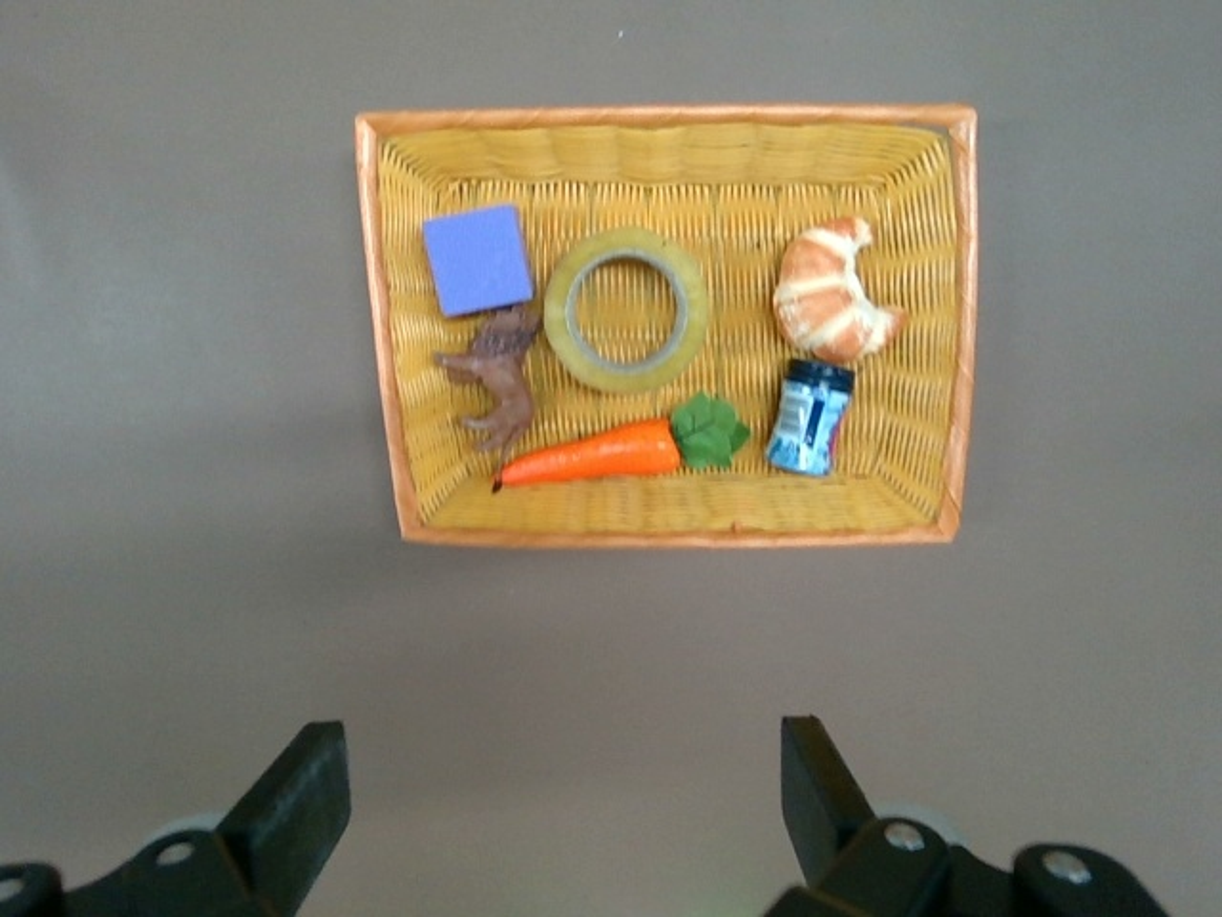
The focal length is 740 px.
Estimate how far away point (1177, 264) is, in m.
0.532
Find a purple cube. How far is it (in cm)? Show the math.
Position in the image: (478, 249)
Endpoints: (468, 213), (487, 308)
Size in the image = sqrt((487 - 468)^2 + (308 - 213)^2) = 97 px
True size ≈ 6.0 cm
Distance from the camera = focal length * true size / size in the image = 740 * 6.0 / 97 = 45.8 cm
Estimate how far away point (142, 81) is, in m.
0.516
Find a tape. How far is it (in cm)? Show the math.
Position in the image: (646, 247)
Endpoints: (626, 228), (626, 392)
Size in the image = 392 - 228 = 164 px
True size ≈ 11.3 cm
Distance from the camera = focal length * true size / size in the image = 740 * 11.3 / 164 = 51.0 cm
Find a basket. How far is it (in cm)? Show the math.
Position in the image: (728, 180)
Endpoints: (375, 330), (975, 323)
Size in the image = sqrt((975 - 375)^2 + (330 - 323)^2) = 600 px
True size ≈ 39.6 cm
Distance from the camera = focal length * true size / size in the image = 740 * 39.6 / 600 = 48.8 cm
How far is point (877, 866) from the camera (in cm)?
9.8
